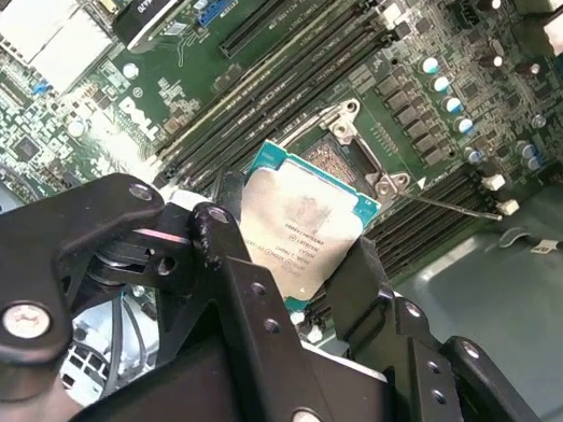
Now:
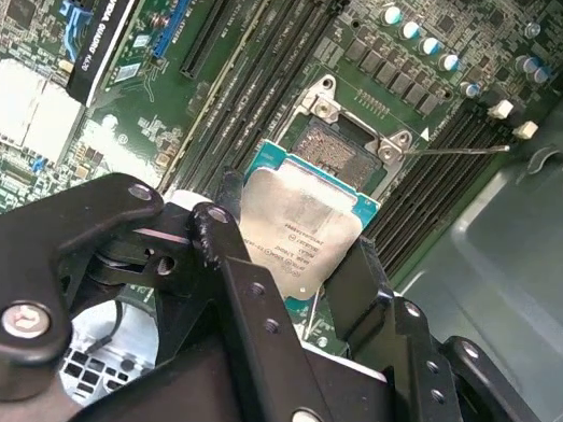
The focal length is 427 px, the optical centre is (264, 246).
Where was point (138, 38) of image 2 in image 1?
[200, 0]
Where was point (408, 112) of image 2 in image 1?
[413, 157]
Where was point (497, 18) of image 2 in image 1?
[514, 101]
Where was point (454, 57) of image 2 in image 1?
[469, 122]
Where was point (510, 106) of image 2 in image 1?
[503, 181]
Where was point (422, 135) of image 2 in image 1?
[418, 182]
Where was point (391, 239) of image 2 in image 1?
hidden
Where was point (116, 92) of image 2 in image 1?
[154, 44]
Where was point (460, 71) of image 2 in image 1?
[469, 136]
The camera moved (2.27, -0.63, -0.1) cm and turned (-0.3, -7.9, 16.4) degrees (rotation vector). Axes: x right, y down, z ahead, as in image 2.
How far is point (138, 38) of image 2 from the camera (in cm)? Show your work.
Same point in image 1: (200, 0)
Lens distortion: small
With the camera's turn undone = (200, 0) rotated by (0.3, 7.9, -16.4) degrees = (193, 22)
Parallax in x = 193 - 138 = 55 px
Pixels from centre = 193 - 264 = -71 px
Depth = (focal length * move right - pixels from centre * move ahead) / parallax = (427 * 2.27 - (-71) * (-0.1)) / 55 = (969.29 - 7.1) / 55 = 962.19 / 55 = 17.5 cm
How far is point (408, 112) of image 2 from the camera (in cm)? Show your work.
Same point in image 1: (413, 157)
Lens distortion: small
With the camera's turn undone = (413, 157) rotated by (0.3, 7.9, -16.4) degrees = (448, 100)
Parallax in x = 448 - 408 = 40 px
Pixels from centre = 448 - 264 = 184 px
Depth = (focal length * move right - pixels from centre * move ahead) / parallax = (427 * 2.27 - 184 * (-0.1)) / 40 = (969.29 - (-18.4)) / 40 = 987.69 / 40 = 24.7 cm
